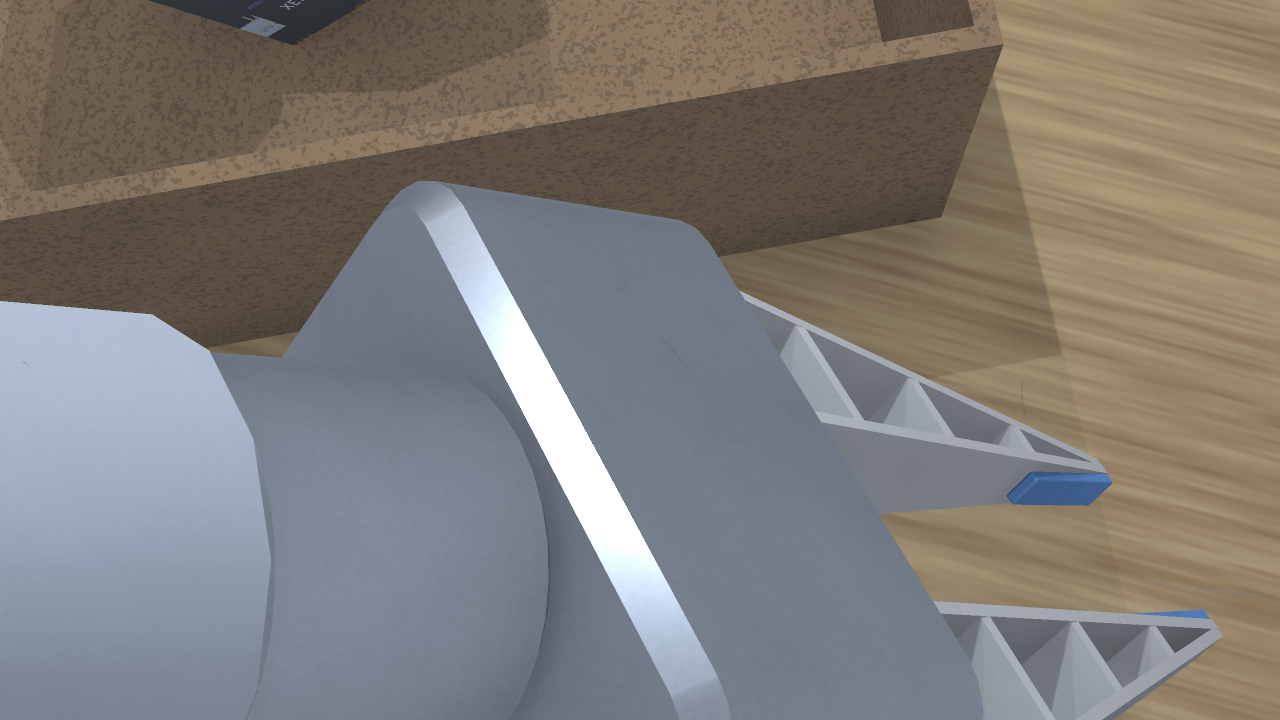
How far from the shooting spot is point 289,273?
0.513 meters

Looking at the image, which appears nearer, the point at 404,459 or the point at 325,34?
the point at 404,459

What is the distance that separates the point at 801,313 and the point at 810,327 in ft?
0.762

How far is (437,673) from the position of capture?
218mm

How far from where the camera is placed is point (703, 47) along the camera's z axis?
0.579m

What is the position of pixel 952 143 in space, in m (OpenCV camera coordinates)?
(0.083, -0.058, 0.508)

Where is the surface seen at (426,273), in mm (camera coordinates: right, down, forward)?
(-28, -11, 252)

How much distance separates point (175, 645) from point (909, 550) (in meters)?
0.371

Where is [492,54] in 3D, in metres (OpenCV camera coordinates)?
(-0.045, -0.093, 0.580)

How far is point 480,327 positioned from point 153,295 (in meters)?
0.289

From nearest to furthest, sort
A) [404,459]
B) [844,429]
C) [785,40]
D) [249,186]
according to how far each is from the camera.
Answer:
1. [404,459]
2. [844,429]
3. [249,186]
4. [785,40]

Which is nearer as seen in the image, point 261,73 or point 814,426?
point 814,426

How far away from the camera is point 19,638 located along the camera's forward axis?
6.99 inches

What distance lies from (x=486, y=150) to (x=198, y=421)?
0.265 m

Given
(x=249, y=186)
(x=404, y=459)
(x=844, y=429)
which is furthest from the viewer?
(x=249, y=186)

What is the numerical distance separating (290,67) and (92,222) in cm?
13.9

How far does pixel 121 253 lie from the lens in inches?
18.82

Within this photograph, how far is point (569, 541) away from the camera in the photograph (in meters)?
0.229

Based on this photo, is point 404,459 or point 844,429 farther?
point 844,429

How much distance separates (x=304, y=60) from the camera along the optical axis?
582 mm

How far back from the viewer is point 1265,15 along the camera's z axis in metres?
0.580

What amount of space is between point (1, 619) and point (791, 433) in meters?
0.118

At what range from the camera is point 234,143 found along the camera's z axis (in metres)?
0.575
